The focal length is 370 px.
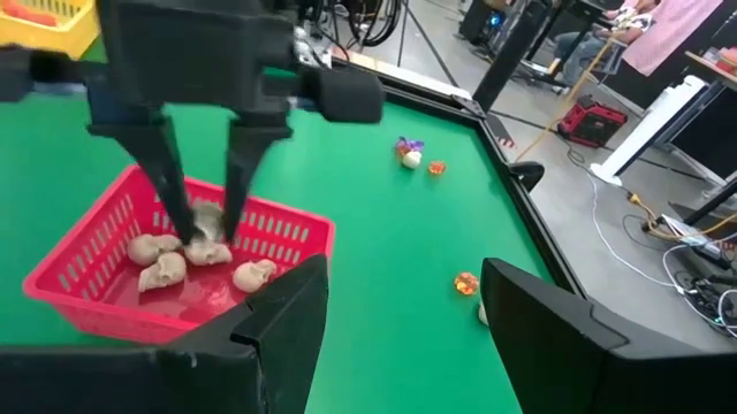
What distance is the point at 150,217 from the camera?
28.3cm

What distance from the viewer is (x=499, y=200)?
542 mm

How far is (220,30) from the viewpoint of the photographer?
0.435ft

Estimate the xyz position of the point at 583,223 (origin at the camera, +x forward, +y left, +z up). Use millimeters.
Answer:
(2433, -1373, -95)

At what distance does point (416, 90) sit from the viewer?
68.8 cm

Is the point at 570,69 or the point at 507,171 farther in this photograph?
the point at 570,69

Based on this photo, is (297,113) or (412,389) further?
(297,113)

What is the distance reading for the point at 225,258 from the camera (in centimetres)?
29.0

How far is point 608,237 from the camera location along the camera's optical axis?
95.24 inches

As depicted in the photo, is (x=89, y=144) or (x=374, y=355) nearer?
(x=374, y=355)

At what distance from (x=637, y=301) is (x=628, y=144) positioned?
4.989 ft

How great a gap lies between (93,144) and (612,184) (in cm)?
358.9

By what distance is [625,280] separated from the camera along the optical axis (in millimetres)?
2122

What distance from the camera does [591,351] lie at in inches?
2.33

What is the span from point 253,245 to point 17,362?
277mm

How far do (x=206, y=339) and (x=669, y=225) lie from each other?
11.080 feet

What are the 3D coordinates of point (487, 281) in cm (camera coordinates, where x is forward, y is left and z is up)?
(10.0, -3.1, -1.9)
